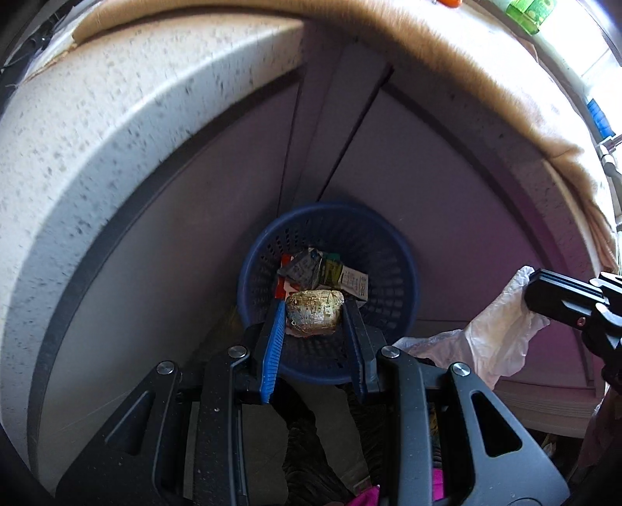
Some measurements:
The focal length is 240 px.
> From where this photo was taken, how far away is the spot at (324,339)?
42.5cm
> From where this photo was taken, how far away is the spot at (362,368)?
7.0cm
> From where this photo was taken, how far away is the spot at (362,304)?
44.8cm
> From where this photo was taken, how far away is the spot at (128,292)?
14.1cm
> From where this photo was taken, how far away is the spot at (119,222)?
9.6cm
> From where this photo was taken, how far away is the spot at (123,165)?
6.1cm
